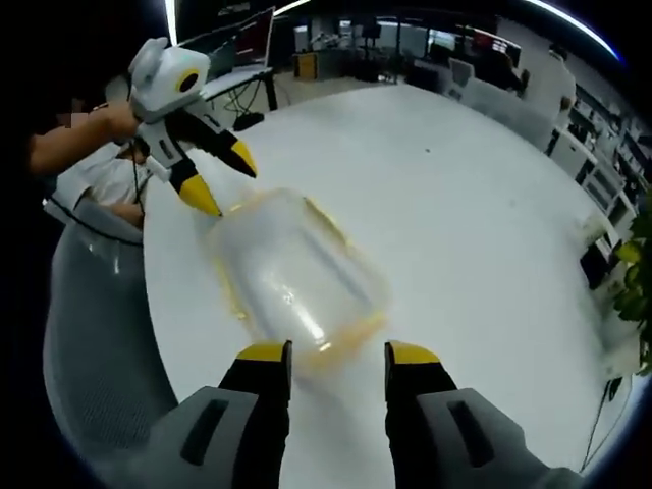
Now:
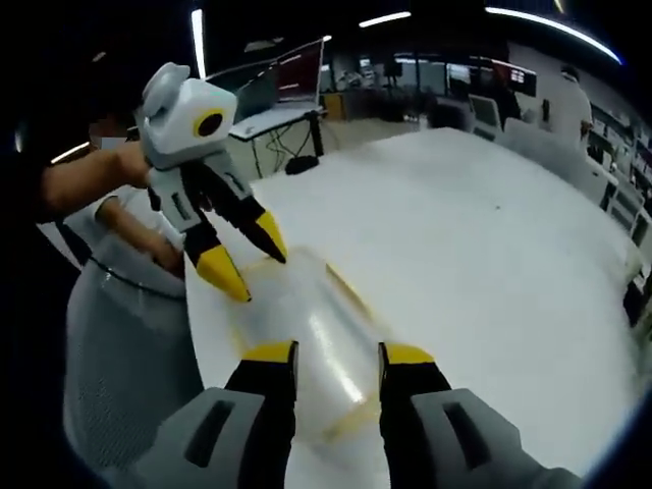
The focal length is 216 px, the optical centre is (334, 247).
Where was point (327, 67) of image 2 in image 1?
[305, 28]
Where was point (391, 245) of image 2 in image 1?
[304, 182]
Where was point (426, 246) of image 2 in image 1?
[336, 182]
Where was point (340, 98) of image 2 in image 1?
[314, 58]
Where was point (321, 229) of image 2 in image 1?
hidden
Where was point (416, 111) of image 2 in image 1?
[392, 72]
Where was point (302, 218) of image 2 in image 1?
hidden
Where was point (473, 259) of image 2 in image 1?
[382, 193]
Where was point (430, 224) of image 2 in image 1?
[347, 164]
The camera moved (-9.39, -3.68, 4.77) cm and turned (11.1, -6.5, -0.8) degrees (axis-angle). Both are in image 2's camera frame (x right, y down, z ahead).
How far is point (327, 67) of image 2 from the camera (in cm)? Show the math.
Match in image 1: (305, 28)
Lens distortion: too large to triangulate
Estimated depth: about 395.6 cm
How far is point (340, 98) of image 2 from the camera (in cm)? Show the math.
Match in image 1: (314, 58)
Lens distortion: too large to triangulate
Estimated depth: about 400.7 cm
